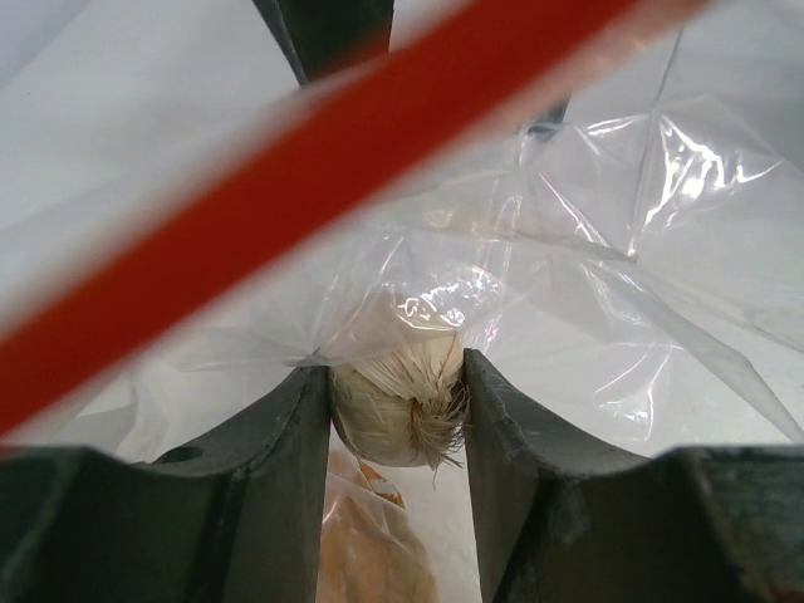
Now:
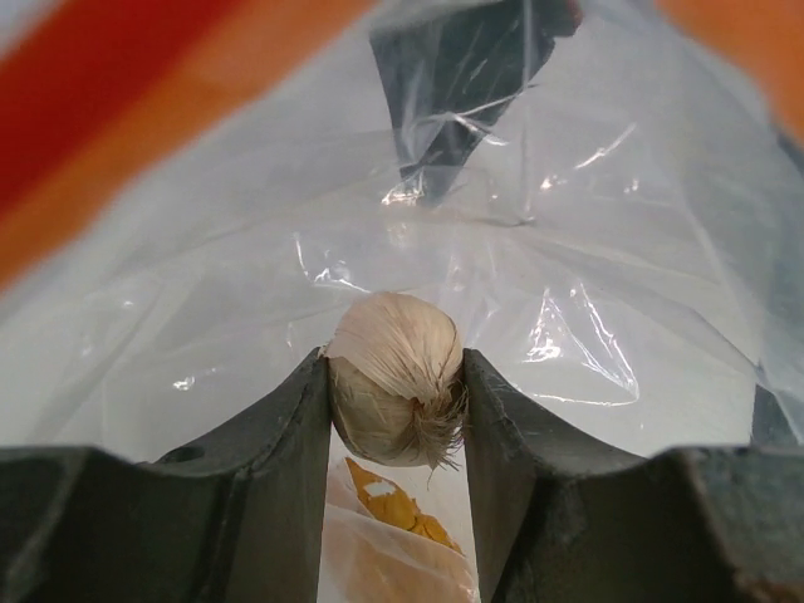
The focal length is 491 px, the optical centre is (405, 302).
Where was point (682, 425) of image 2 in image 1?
[738, 386]
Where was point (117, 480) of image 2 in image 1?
on the gripper
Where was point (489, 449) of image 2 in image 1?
on the gripper
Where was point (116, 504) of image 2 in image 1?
on the gripper
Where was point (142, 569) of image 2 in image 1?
on the gripper
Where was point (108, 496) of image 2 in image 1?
on the gripper
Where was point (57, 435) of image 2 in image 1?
hidden
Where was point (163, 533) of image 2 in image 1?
on the gripper
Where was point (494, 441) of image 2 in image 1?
on the gripper
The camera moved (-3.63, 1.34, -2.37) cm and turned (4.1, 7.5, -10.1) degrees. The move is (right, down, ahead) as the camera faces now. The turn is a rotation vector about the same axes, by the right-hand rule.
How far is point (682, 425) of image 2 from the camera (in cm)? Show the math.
In image 1: (738, 386)
Lens distortion: small
Corrected for the turn = (738, 386) rotated by (-4.1, -7.5, 10.1) degrees = (635, 464)
Disparity in x = 635 − 682 = -47 px
Pixels from centre = 635 − 405 = 230 px
Depth = (focal length × move right − pixels from centre × move ahead) ÷ disparity = (491 × (-3.63) − 230 × (-2.37)) ÷ (-47) = (-1782.33 − (-545.1)) ÷ (-47) = -1237.23 ÷ (-47) = 26.3 cm
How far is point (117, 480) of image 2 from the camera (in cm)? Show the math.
In image 1: it moves with the camera, so can't triangulate
Depth by eye ≈ 4.2 cm
